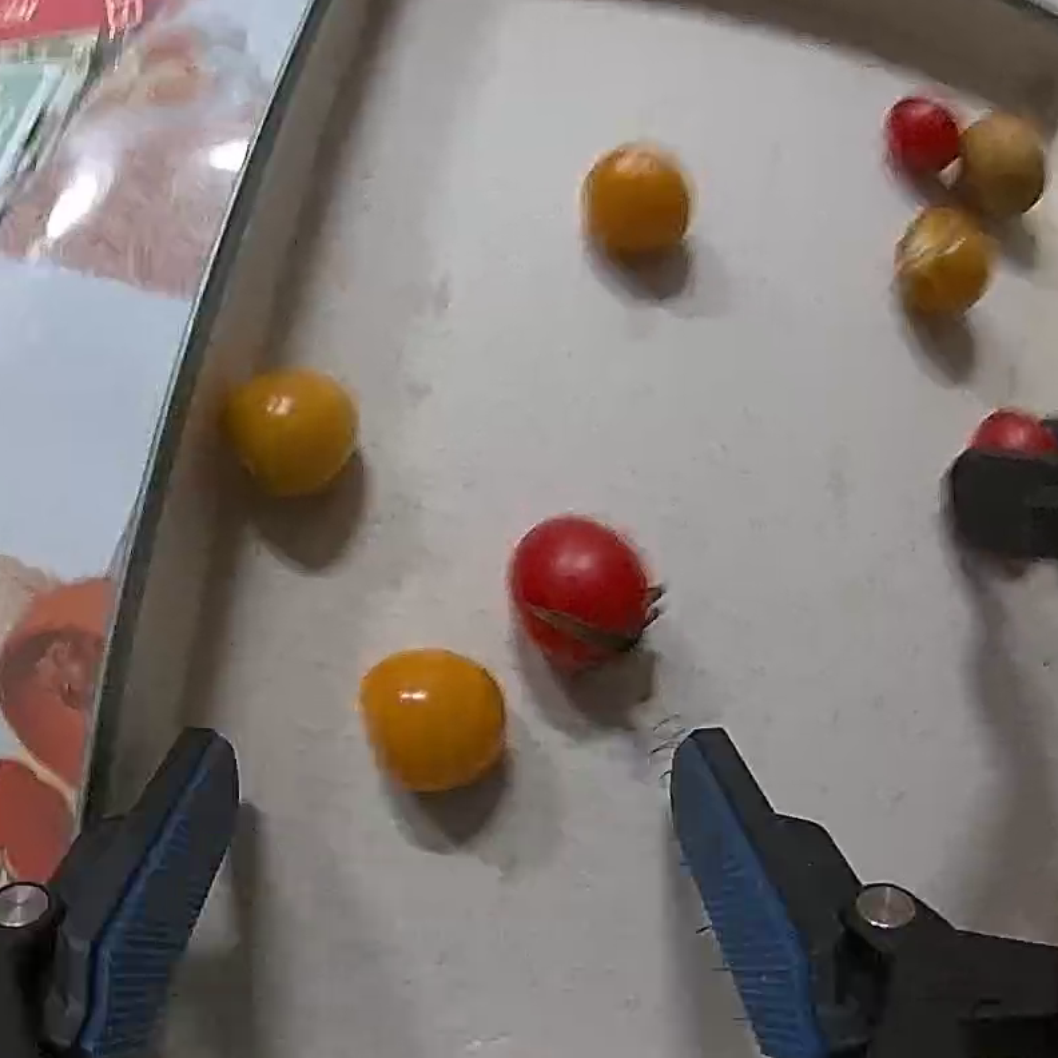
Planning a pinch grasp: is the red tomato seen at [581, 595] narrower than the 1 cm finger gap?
no

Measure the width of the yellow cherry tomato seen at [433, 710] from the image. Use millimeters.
20 mm

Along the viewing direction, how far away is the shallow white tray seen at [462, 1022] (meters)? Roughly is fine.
0.12 m

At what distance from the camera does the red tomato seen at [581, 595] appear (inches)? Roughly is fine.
5 in

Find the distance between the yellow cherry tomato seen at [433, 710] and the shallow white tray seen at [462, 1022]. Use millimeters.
57 mm

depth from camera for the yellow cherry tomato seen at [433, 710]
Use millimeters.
116 mm

